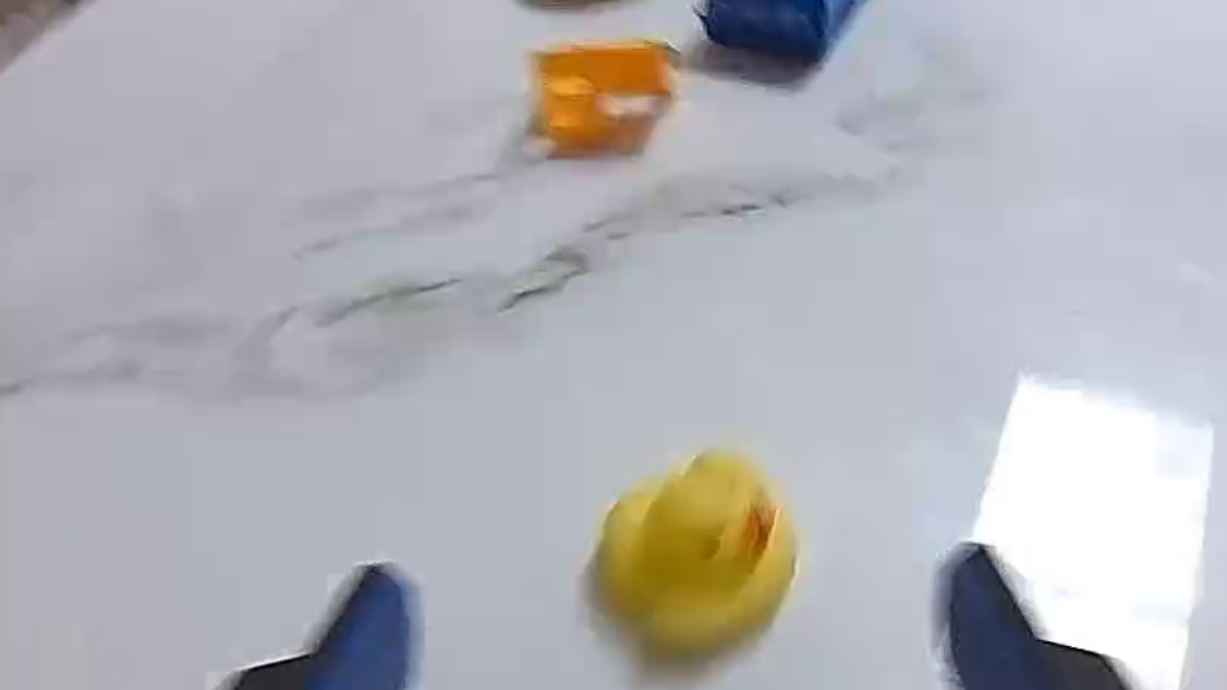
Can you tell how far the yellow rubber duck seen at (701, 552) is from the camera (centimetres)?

16.4 centimeters.

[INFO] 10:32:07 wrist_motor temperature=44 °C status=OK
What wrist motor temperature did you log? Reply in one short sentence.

The wrist motor temperature was 44 °C.

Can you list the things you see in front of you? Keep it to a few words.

Yellow duck, orange item, blue item, white surface, gripper fingers

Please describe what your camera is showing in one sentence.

A yellow rubber duck sits on a white, grey-veined surface between two blue-tipped gripper fingers, with an orange object and a blue object farther back.

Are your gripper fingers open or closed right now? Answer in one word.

Open

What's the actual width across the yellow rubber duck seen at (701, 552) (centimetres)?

4.0 centimeters.

